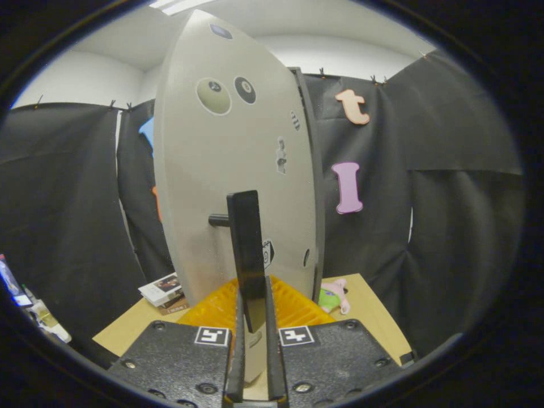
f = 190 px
**Question:** whats closer to the camera pixel (x=374, y=277) or the small pink-green plush toy
Tell me briefly.
**Answer:** That would be the small pink-green plush toy.

**Question:** Judging by depth only, is pixel (x=131, y=280) nearer to the viewer than pixel (x=334, y=314)?
**Answer:** No.

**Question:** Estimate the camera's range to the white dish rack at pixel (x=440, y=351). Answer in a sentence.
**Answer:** No white dish rack in view, so I can't say.

